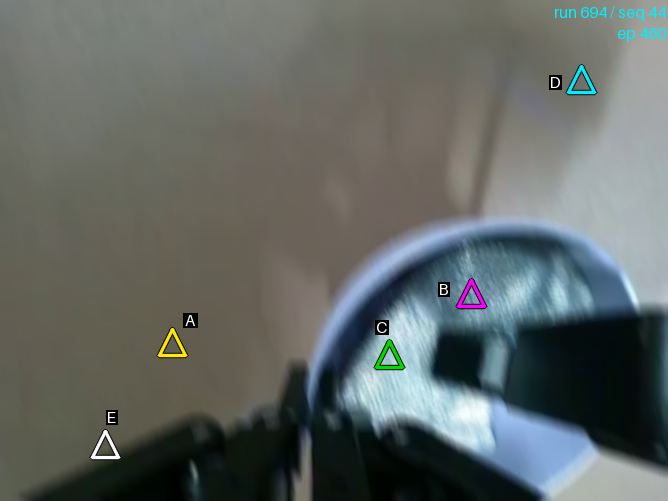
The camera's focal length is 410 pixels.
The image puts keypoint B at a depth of 15.6 cm.
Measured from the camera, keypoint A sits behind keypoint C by 3.0 cm.
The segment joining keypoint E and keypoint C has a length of 15.4 cm.
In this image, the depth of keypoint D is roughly 18.6 cm.
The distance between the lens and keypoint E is 20.3 cm.
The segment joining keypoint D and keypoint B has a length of 11.9 cm.
